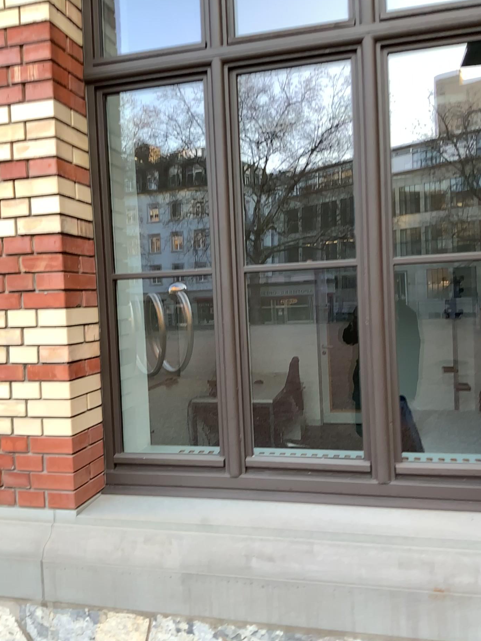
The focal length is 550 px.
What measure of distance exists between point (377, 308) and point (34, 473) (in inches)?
57.2

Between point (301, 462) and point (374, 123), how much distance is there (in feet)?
4.28

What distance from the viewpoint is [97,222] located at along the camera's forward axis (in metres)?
2.31

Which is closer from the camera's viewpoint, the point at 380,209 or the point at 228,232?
the point at 380,209

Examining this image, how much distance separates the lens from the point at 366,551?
5.95 ft

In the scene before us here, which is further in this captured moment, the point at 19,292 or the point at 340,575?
the point at 19,292

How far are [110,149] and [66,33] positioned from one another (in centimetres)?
49

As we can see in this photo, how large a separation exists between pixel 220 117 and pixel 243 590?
1710mm

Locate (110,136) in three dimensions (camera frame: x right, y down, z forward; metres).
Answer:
(-0.59, -0.83, 2.49)

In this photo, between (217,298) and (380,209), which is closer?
(380,209)

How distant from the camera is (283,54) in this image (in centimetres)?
206

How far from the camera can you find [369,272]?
2.03 m

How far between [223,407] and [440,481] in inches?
33.4

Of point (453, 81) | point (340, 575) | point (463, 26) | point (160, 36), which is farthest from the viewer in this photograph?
point (160, 36)

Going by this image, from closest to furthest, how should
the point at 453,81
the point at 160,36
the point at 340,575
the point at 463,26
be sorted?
the point at 340,575
the point at 463,26
the point at 453,81
the point at 160,36

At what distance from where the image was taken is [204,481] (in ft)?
7.32

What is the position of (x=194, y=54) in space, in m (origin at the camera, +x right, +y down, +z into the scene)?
(-0.18, -1.04, 2.15)

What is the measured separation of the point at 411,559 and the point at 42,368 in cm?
146

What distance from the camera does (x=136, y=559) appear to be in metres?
1.98

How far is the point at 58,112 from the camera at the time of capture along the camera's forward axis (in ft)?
6.85

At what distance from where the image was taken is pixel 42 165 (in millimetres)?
2072

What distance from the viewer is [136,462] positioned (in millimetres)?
2323

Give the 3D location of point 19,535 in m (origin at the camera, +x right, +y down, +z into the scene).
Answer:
(-0.85, 0.82, 2.13)
